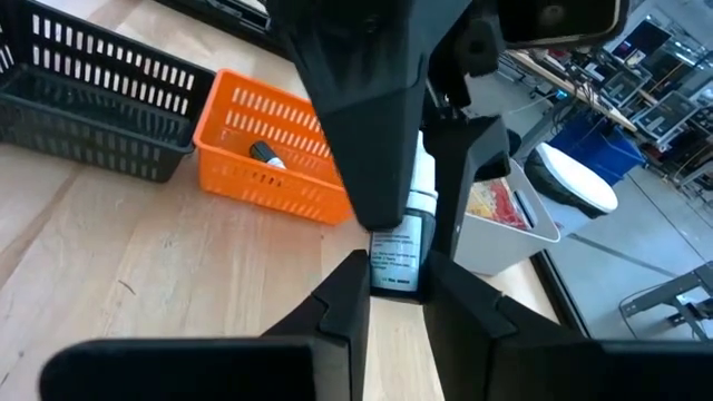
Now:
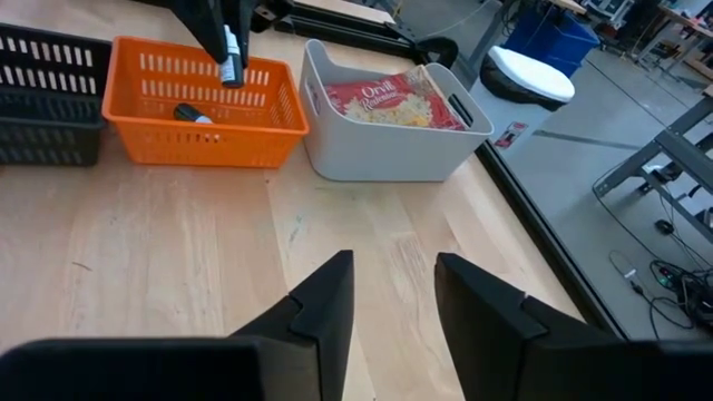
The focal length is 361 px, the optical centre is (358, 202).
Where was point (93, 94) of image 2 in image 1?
[181, 114]
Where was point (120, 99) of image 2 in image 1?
[209, 127]
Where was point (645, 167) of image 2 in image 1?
[680, 298]
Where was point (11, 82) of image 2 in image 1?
[115, 89]
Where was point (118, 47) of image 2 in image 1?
[220, 79]
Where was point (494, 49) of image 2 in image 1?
[542, 145]
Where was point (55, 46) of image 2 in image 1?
[165, 66]
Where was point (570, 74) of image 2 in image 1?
[612, 185]
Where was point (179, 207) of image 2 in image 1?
[234, 245]
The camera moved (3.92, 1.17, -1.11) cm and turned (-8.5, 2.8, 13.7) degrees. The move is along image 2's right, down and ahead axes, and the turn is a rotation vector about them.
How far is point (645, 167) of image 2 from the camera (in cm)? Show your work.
In image 1: (680, 298)
Lens distortion: small
With the camera's turn undone = (680, 298) rotated by (8.5, -2.8, -13.7) degrees = (653, 168)
Disparity in x = 653 - 645 = 8 px, too small to triangulate
Depth ≈ 231.3 cm
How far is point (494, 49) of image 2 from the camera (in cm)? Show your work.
In image 1: (542, 145)
Lens distortion: small
With the camera's turn undone = (542, 145) rotated by (8.5, -2.8, -13.7) degrees = (503, 49)
Disparity in x = 503 - 494 = 9 px, too small to triangulate
Depth ≈ 160.6 cm
